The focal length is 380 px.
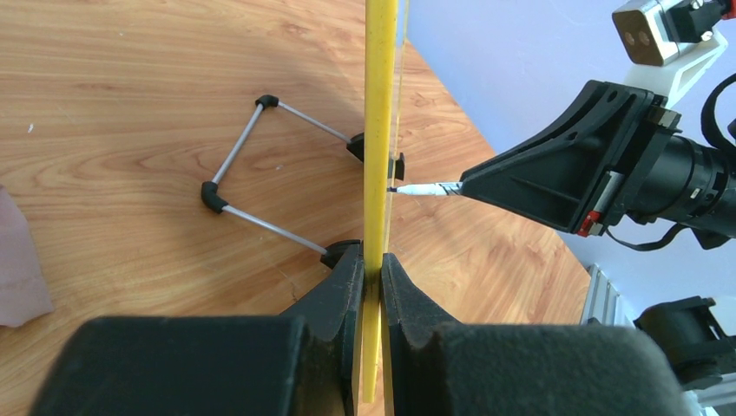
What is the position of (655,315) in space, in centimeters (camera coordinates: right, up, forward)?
(33.0, -12.1, 43.5)

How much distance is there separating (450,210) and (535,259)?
7.49 inches

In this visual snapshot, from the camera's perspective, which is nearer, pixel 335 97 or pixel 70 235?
pixel 70 235

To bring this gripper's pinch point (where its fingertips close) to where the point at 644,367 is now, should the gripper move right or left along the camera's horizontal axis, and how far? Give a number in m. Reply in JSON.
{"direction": "right", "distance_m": 0.024}

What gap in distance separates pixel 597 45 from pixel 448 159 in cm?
36.8

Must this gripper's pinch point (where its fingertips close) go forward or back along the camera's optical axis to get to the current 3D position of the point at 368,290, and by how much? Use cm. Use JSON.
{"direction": "back", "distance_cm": 2.5}

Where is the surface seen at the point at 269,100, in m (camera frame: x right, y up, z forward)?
(-0.103, 0.108, 0.365)

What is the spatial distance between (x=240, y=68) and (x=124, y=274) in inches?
9.68

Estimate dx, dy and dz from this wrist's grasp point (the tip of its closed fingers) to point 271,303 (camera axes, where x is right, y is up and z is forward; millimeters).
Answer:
(-70, -44, 105)

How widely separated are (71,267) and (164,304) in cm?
4.9

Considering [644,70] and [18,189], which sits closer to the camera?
[18,189]

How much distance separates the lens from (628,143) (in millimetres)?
233

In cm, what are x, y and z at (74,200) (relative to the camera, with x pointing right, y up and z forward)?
(-17.2, 0.6, 21.1)

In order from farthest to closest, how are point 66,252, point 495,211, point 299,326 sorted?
point 495,211
point 66,252
point 299,326

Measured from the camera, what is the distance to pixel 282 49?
1.456 ft

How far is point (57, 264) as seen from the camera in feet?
0.624

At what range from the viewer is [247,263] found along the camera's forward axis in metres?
0.260

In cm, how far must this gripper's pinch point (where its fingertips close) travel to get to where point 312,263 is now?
15.6

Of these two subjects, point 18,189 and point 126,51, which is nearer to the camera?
point 18,189

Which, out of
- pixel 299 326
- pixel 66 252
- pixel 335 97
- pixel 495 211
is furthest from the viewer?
pixel 495 211

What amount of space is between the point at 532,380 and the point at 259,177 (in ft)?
0.995

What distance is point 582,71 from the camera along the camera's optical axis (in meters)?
0.683

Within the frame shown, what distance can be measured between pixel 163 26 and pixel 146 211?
20.2 centimetres

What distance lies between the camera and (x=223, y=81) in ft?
1.137

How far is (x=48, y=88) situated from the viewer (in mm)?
238

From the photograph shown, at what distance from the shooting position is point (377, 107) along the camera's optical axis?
84 millimetres

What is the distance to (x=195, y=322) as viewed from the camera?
3.4 cm
